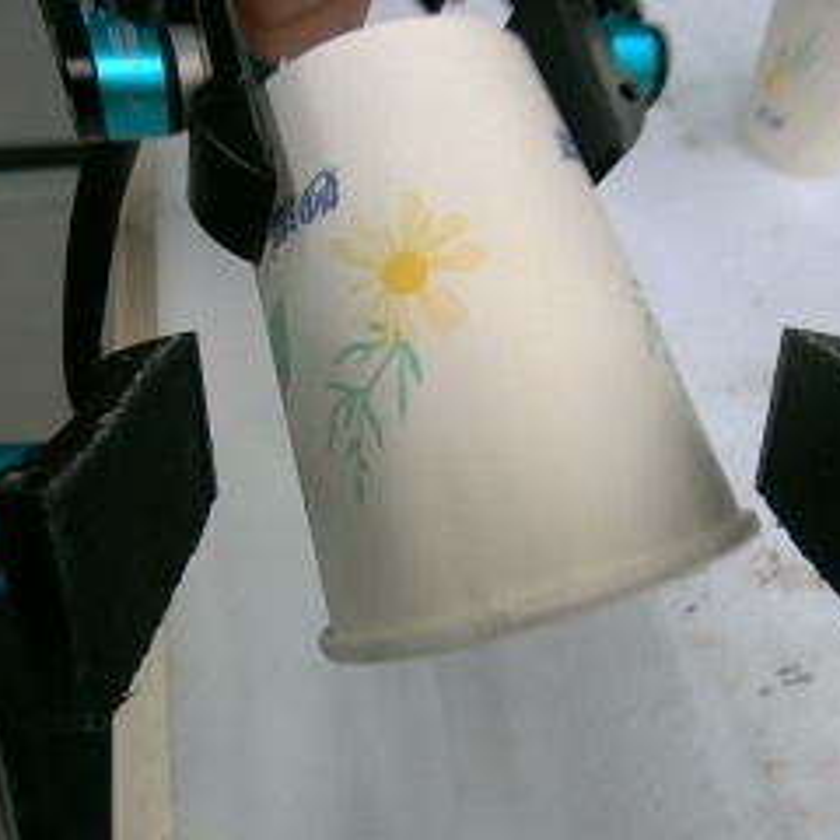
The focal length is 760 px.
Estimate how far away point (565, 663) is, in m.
0.203
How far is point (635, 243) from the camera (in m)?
0.306
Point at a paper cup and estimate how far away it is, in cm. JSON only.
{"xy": [516, 491], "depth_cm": 9.4}
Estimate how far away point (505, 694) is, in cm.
19.8
